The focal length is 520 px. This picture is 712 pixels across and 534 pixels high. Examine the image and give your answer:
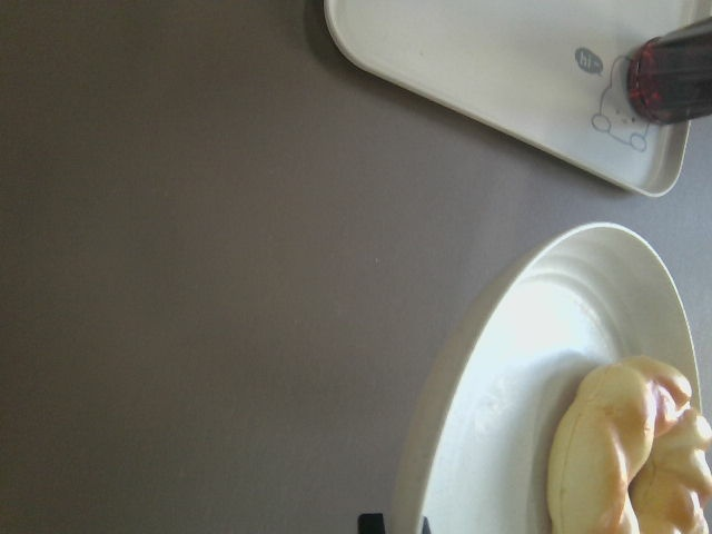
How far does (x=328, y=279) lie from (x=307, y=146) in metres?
0.073

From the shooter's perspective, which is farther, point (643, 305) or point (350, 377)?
point (350, 377)

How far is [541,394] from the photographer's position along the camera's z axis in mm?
209

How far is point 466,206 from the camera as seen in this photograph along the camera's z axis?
33.4cm

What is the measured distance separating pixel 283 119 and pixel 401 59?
0.283ft

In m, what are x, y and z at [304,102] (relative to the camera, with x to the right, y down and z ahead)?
(-0.028, -0.089, 0.276)

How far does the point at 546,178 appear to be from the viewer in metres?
0.368

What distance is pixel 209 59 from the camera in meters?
0.254

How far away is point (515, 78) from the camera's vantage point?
0.354 m

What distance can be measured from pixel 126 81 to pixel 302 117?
86mm

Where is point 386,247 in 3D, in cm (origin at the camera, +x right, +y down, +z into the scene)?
(1.8, -1.3, 30.4)

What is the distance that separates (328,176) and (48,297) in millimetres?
148

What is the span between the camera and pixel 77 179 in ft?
0.761

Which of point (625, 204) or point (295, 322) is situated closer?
point (295, 322)

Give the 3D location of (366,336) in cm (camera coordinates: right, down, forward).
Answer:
(0.6, 3.8, 29.9)

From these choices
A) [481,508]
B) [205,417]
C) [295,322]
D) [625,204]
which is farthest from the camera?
[625,204]

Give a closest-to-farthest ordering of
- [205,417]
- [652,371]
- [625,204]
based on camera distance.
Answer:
[652,371], [205,417], [625,204]

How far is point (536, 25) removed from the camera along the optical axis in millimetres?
362

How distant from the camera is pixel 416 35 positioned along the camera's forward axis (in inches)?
12.32

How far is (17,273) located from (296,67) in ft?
0.545

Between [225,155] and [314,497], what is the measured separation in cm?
18.9

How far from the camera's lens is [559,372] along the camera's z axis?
8.56 inches

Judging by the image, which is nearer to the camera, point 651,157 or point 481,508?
point 481,508
